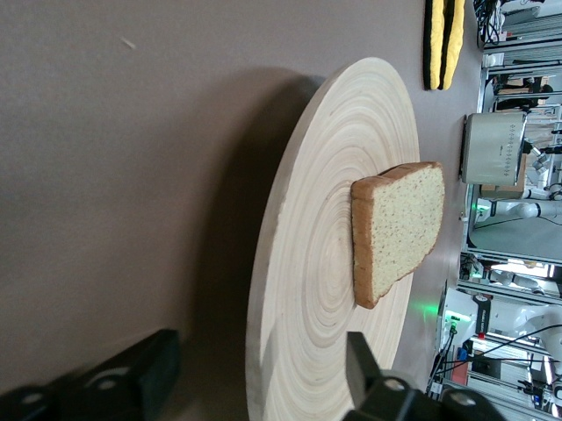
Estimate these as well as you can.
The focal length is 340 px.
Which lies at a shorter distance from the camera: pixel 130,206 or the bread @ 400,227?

Pixel 130,206, I think.

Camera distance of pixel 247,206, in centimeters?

Around 18.3 cm.

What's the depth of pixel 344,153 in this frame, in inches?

9.5 in.

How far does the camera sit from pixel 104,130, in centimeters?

Somewhere near 11.2 cm.

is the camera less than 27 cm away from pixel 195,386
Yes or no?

Yes.

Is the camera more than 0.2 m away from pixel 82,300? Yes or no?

No.

